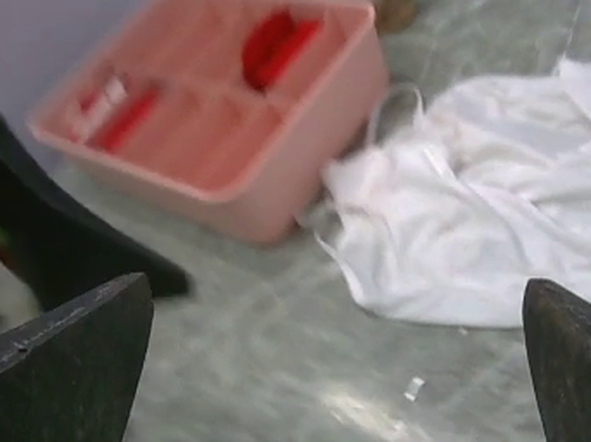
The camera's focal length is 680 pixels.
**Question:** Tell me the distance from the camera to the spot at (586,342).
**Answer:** 4.1 inches

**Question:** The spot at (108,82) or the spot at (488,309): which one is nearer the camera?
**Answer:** the spot at (488,309)

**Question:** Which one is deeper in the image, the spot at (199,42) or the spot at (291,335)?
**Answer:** the spot at (199,42)

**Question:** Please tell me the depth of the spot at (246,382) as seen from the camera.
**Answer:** 20.3 inches

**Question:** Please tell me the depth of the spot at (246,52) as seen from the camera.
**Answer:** 25.4 inches

